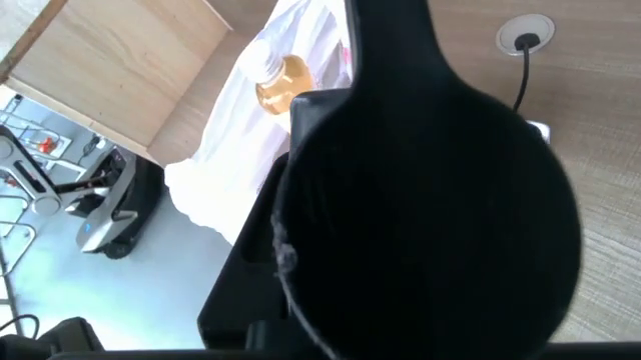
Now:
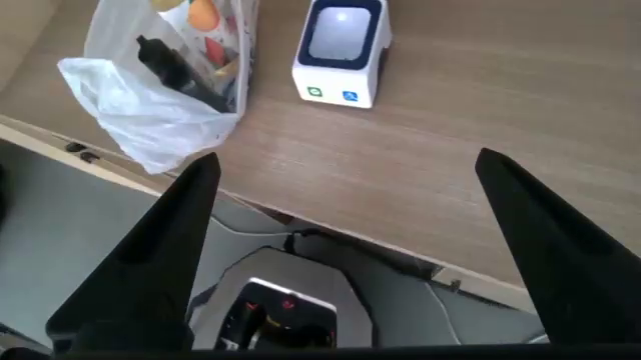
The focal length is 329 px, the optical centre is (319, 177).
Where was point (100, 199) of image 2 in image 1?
hidden
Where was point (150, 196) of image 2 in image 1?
hidden
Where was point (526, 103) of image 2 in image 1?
out of view
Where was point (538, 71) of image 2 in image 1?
out of view
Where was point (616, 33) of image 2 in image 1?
out of view
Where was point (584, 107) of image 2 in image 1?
out of view
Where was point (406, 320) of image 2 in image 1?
out of view
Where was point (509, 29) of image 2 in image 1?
out of view
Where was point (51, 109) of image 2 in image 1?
hidden
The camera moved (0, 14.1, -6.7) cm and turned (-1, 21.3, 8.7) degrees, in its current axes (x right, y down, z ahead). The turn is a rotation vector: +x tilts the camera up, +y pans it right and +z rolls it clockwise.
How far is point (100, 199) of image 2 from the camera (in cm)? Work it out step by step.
In image 1: hidden, so can't triangulate
Depth ≈ 131.8 cm
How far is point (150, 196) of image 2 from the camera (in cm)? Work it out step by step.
In image 1: hidden, so can't triangulate
Depth ≈ 126.8 cm
